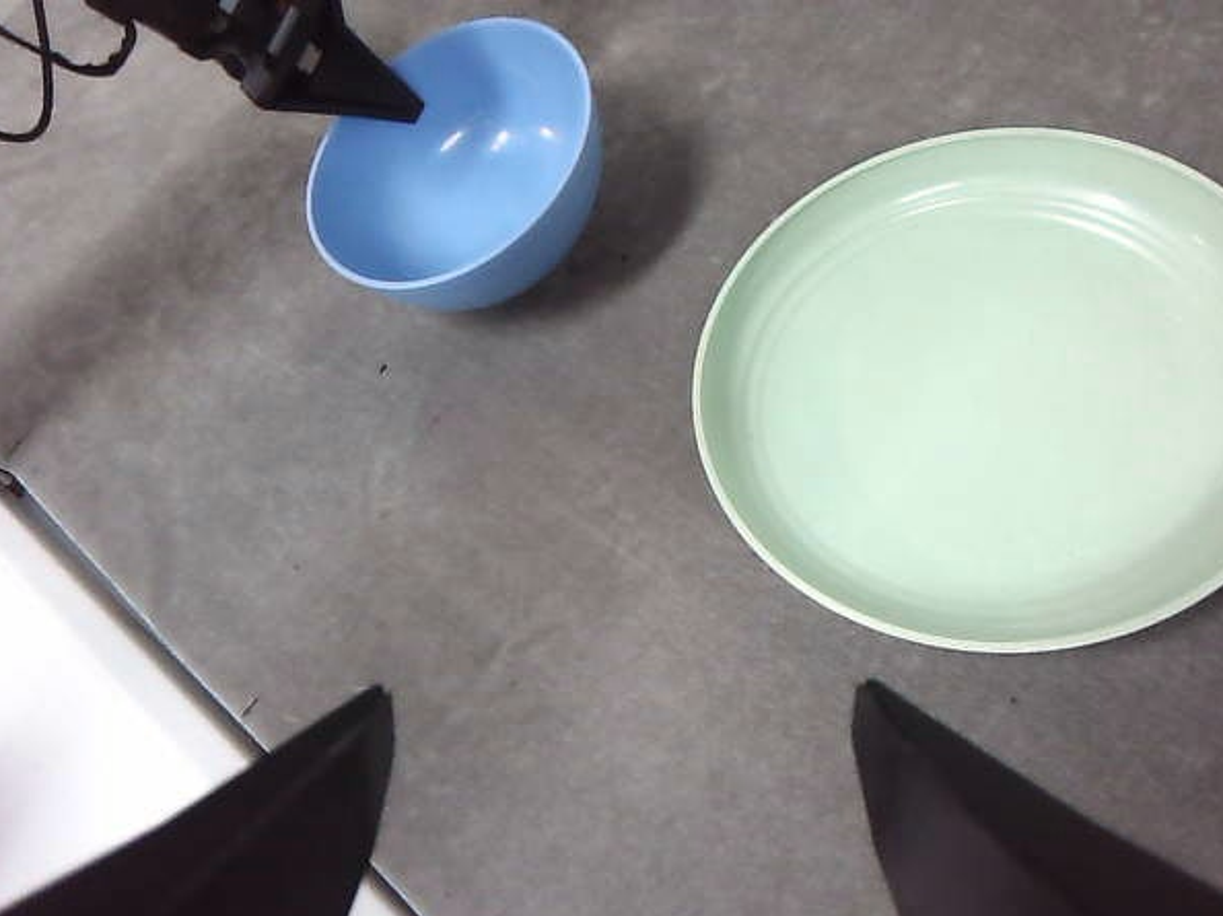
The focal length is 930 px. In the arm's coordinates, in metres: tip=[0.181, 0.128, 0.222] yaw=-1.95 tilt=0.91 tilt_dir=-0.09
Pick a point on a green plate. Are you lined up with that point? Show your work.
Green plate: at (979, 390)
Where the gripper would land if lowered straight down: (832, 873)
Offset right in the picture ≈ 0.069 m
Offset up in the picture ≈ 0.160 m
Picture right, in the arm's axes = (cos(yaw), sin(yaw)) = (cos(-1.95), sin(-1.95)) = (-0.370, -0.929)
Picture up, in the arm's axes = (-sin(yaw), cos(yaw)) = (0.929, -0.370)
Move = offset right * picture right + offset up * picture up = 0.069 * (-0.370, -0.929) + 0.160 * (0.929, -0.370) = (0.123, -0.123) m
Goal = tip + move = (0.181, 0.128) + (0.123, -0.123) = (0.304, 0.005) m
Length of the move = sqrt(0.123^2 + (-0.123)^2) = 0.174 m
Lined up (within 0.02 m)? 0.174 >= 0.02, so no
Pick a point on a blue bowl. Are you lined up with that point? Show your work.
Blue bowl: at (447, 210)
Where the gripper would land if lowered straight down: (832, 873)
Offset right in the picture ≈ -0.150 m
Offset up in the picture ≈ 0.292 m
Picture right, in the arm's axes = (cos(yaw), sin(yaw)) = (cos(-1.95), sin(-1.95)) = (-0.370, -0.929)
Picture up, in the arm's axes = (-sin(yaw), cos(yaw)) = (0.929, -0.370)
Move = offset right * picture right + offset up * picture up = -0.150 * (-0.370, -0.929) + 0.292 * (0.929, -0.370) = (0.327, 0.031) m
Goal = tip + move = (0.181, 0.128) + (0.327, 0.031) = (0.508, 0.159) m
Length of the move = sqrt(0.327^2 + 0.031^2) = 0.328 m
Lined up (within 0.02 m)? 0.328 >= 0.02, so no
